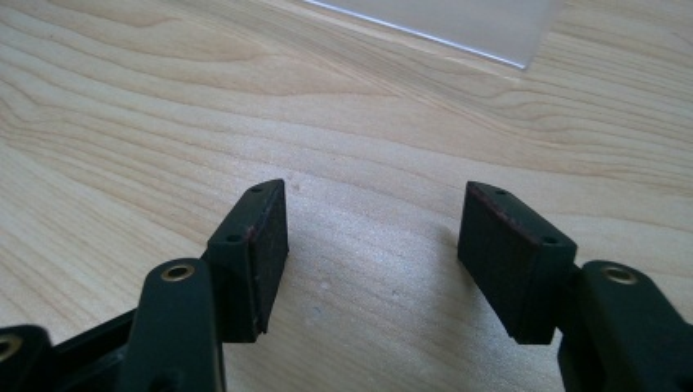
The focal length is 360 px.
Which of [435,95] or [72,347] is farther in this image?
[435,95]

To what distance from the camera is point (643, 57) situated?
15.5cm

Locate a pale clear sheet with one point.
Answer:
(456,20)

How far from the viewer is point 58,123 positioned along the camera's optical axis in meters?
0.13

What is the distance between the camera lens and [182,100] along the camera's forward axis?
0.457 ft

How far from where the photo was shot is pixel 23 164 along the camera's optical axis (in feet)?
0.41

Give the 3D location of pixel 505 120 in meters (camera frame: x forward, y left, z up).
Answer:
(0.137, -0.062, 0.029)

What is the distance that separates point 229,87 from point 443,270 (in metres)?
0.11

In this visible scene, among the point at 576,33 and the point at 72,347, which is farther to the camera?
the point at 576,33

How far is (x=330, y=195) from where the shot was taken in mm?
119

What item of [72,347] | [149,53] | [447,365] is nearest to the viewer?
[72,347]

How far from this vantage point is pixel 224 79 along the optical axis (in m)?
0.14

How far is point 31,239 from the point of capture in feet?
0.36

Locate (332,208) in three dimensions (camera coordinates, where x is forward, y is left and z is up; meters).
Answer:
(0.117, 0.004, -0.004)

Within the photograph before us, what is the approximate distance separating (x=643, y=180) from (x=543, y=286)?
0.09 meters

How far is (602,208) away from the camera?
11.9cm

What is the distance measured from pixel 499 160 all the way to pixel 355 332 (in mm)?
78

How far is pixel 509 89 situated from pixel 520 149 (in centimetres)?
3.1
